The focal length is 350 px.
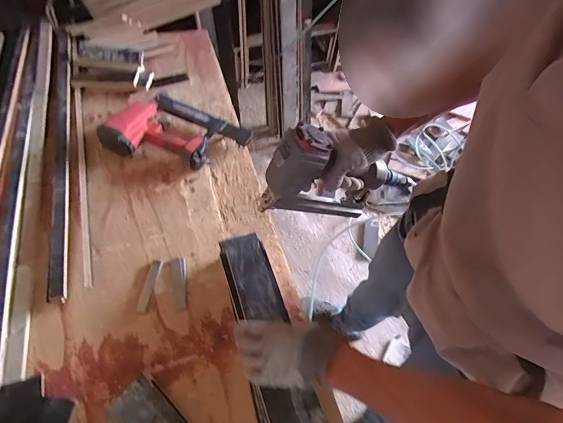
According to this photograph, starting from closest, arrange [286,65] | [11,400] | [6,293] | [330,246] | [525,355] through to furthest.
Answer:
[525,355] → [11,400] → [6,293] → [330,246] → [286,65]

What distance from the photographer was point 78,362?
0.66 meters

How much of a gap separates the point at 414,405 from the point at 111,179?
2.751ft

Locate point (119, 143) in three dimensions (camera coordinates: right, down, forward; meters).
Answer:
(-0.412, -0.173, 0.898)

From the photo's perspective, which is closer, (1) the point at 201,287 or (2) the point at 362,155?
(2) the point at 362,155

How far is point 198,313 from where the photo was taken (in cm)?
71.9

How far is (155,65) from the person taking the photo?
115.4cm

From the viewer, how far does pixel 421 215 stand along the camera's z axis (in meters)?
0.49

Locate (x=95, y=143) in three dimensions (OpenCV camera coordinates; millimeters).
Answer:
(-484, -176, 916)

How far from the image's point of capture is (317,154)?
49.1cm

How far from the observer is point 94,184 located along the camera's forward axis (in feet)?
2.90

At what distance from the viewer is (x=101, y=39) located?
3.623 feet

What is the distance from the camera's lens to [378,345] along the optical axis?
1386mm

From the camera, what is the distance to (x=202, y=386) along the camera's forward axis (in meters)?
0.65

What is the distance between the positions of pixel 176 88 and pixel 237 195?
0.46 metres

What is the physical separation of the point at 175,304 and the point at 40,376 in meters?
0.26

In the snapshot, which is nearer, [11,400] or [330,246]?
[11,400]

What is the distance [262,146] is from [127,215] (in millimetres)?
1132

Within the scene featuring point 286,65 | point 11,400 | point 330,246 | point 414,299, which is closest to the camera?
point 414,299

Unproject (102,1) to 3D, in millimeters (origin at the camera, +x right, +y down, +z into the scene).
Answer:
(-491, -574, 963)

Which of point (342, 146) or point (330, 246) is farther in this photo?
point (330, 246)

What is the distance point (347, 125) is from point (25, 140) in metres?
1.67

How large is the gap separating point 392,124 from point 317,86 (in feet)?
5.66
